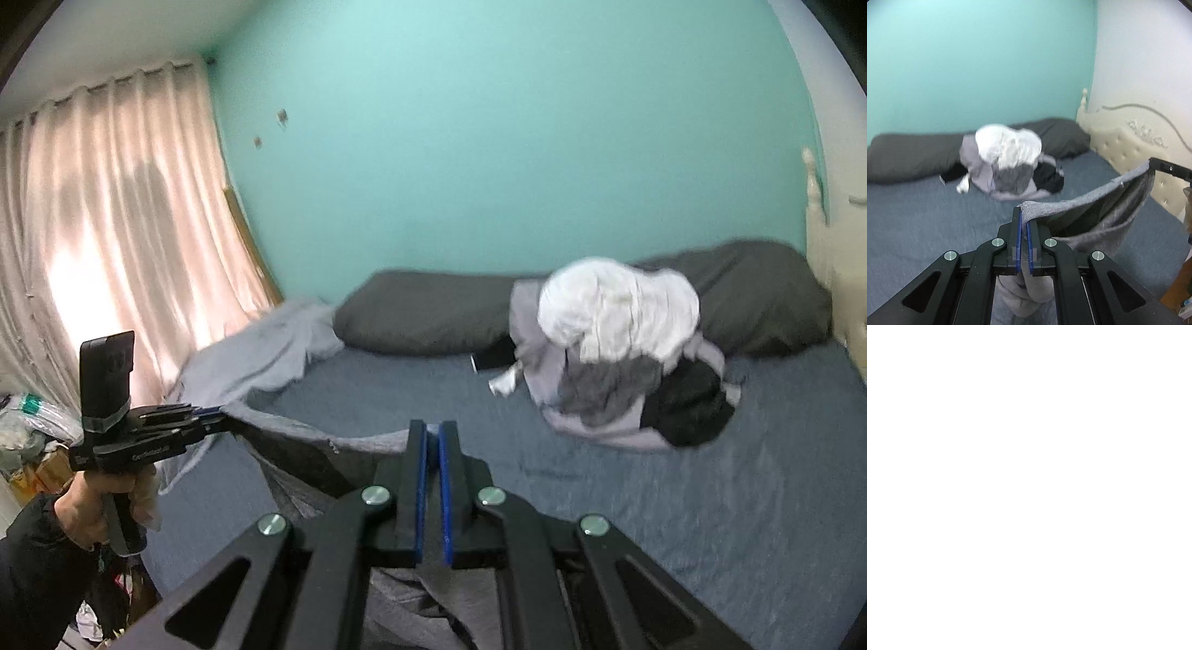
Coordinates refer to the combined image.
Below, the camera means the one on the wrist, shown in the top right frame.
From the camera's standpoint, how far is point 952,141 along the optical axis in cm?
86.8

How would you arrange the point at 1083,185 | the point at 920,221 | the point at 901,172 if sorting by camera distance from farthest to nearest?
the point at 1083,185
the point at 901,172
the point at 920,221

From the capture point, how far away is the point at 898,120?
0.766 m

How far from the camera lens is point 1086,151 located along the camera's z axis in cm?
126.1

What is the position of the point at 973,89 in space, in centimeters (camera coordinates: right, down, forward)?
(-38.2, -51.8, 94.8)

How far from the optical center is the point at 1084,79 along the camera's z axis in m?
1.256

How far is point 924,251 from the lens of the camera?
0.410 m

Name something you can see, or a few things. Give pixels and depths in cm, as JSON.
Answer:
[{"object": "bed", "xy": [922, 219], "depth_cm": 53.6}]

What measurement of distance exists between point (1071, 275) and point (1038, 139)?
1019 mm

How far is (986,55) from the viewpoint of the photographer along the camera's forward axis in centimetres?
85.4

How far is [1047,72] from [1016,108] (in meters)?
0.408

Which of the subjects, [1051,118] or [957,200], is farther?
[1051,118]

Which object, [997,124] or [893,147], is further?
[997,124]

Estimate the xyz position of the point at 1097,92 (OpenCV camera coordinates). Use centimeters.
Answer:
(64.1, -66.4, 124.4)

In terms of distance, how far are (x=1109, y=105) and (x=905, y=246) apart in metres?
1.586

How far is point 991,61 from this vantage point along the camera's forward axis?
894 mm

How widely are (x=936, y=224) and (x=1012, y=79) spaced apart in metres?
1.048

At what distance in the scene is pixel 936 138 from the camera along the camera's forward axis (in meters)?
0.847
